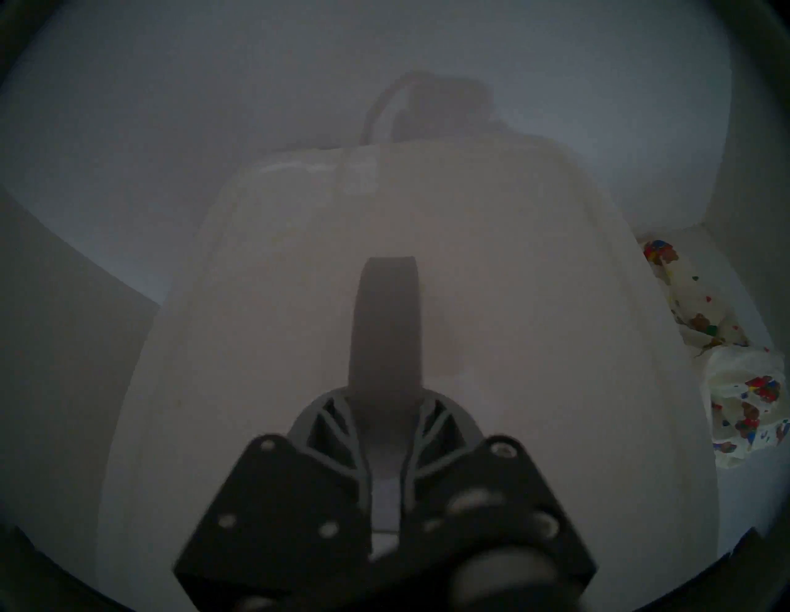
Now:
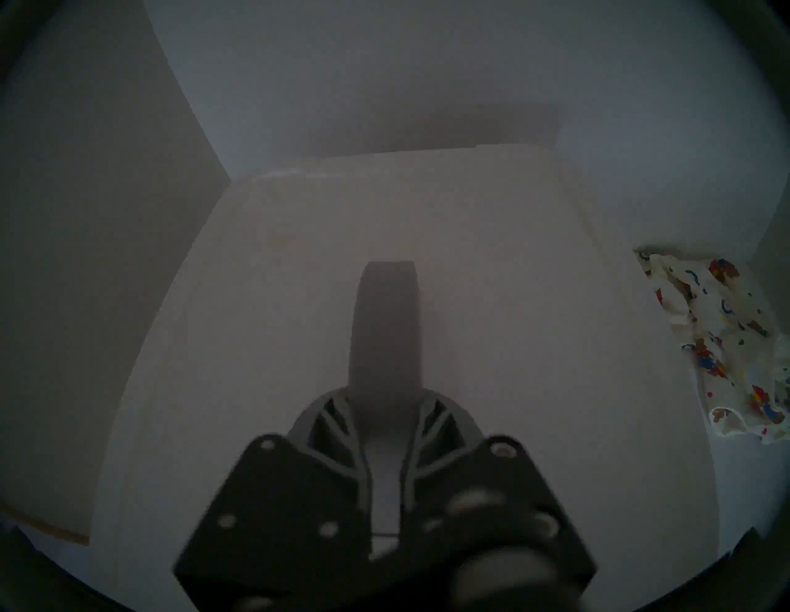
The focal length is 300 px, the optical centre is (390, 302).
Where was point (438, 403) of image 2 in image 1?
on the gripper
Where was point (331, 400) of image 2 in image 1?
on the gripper
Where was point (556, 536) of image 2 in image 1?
on the gripper
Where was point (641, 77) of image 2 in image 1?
[449, 122]
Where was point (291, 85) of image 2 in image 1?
[167, 248]
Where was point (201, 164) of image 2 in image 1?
[139, 317]
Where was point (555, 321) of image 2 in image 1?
hidden
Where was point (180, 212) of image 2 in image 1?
[136, 363]
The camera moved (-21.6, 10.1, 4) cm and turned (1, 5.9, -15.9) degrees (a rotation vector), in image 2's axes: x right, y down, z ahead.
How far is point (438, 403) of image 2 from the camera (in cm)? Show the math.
Match in image 1: it moves with the camera, so can't triangulate
Depth: about 10.0 cm
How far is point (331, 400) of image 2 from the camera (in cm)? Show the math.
Match in image 1: it moves with the camera, so can't triangulate
Depth: about 9.8 cm
